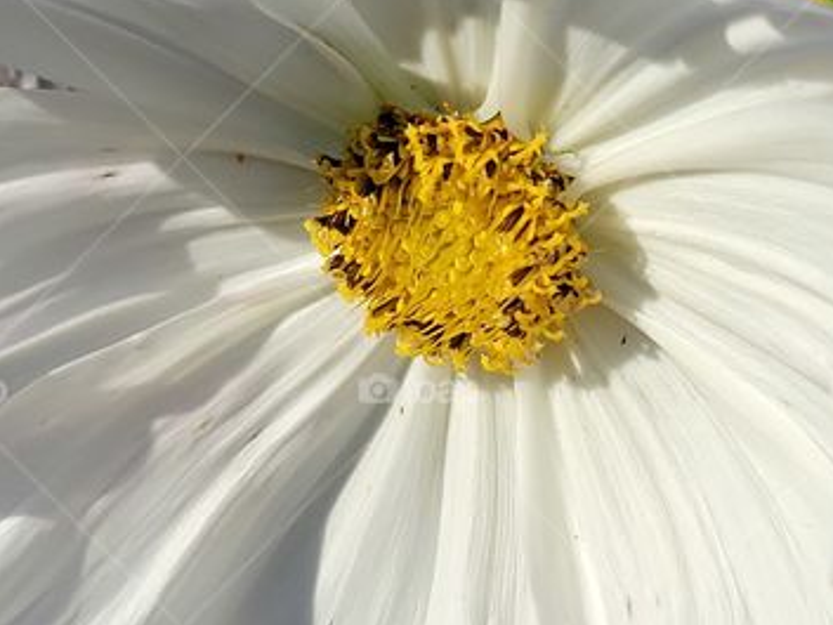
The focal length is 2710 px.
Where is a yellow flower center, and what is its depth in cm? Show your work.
Position in the image: (454, 239)
Edge pixels: (343, 152), (562, 321)
Size in the image = √((562 − 343)² + (321 − 152)²) = 277 px
Physical size ≈ 1.7 cm
Depth = focal length × physical size / size in the image = 2710 × 1.7 / 277 = 16.6 cm
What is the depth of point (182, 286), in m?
0.17
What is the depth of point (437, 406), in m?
0.17
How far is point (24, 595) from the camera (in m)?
0.17
